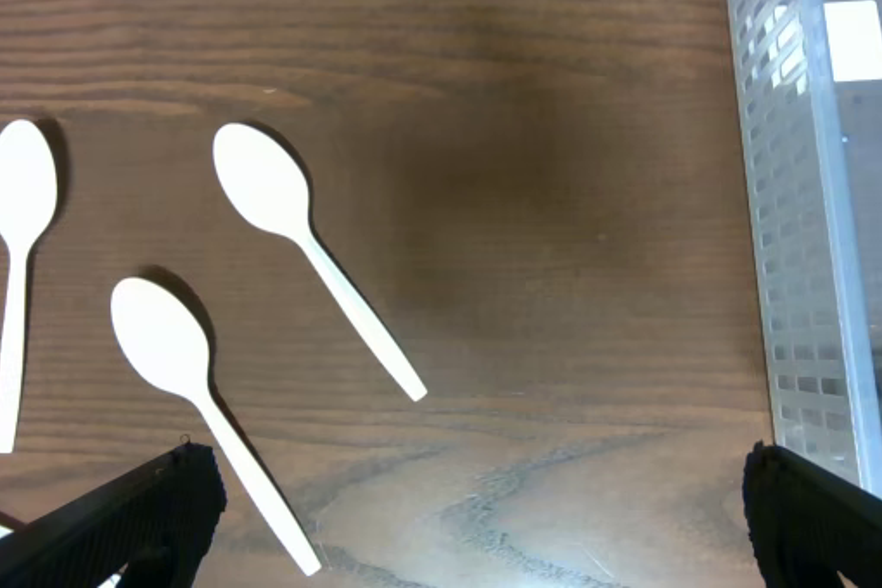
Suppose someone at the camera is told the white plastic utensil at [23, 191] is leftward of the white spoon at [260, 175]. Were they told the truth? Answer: yes
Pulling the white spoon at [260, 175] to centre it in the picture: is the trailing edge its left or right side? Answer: left
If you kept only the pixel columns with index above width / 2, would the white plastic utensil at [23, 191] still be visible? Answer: no
